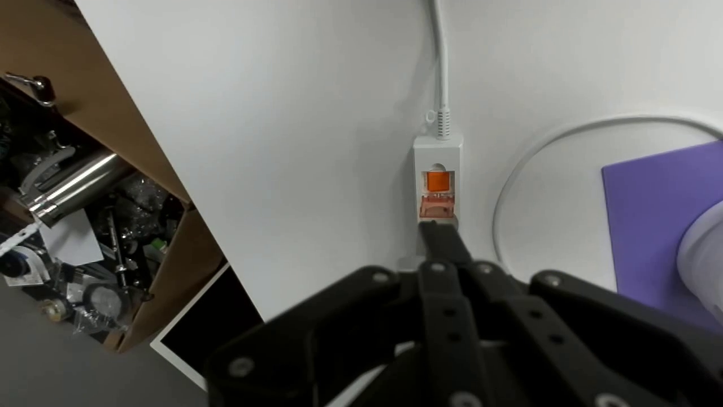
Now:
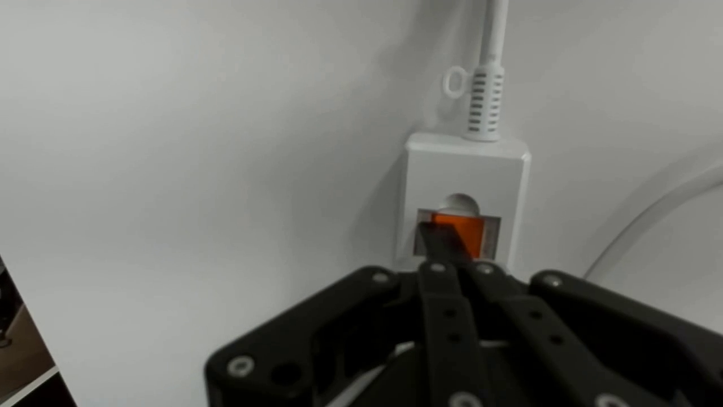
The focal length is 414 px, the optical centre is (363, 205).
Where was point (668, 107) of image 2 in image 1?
[521, 114]
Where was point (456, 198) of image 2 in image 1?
[436, 165]
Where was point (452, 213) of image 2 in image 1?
[435, 171]
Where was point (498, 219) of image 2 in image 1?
[453, 171]
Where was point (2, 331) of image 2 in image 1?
[146, 289]
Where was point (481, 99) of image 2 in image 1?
[441, 123]
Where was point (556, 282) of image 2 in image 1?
on the gripper
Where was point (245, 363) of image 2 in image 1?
on the gripper
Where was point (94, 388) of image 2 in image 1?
[261, 288]
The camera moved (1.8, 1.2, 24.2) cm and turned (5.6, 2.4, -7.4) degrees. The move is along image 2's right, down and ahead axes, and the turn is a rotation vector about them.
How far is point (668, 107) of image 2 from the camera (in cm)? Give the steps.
In image 1: (521, 114)
Lens distortion: small
Without the rotation = (521, 114) rotated by (-5.6, -2.4, 7.4) degrees = (507, 176)
Shift in x = 507 − 668 = -161 px
Pixels from centre = 507 − 363 = 144 px
Depth = (focal length × move right − pixels from centre × move ahead) ÷ shift = (414 × 1.8 − 144 × 24.2) ÷ (-161) = (745.2 − 3484.8) ÷ (-161) = -2739.6 ÷ (-161) = 17.0 cm
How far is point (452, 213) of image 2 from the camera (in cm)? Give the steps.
In image 1: (435, 171)
Lens distortion: small
Without the rotation = (435, 171) rotated by (-5.6, -2.4, 7.4) degrees = (418, 220)
Shift in x = 418 − 452 = -34 px
Pixels from centre = 418 − 363 = 55 px
Depth = (focal length × move right − pixels from centre × move ahead) ÷ shift = (414 × 1.8 − 55 × 24.2) ÷ (-34) = (745.2 − 1331) ÷ (-34) = -585.8 ÷ (-34) = 17.2 cm
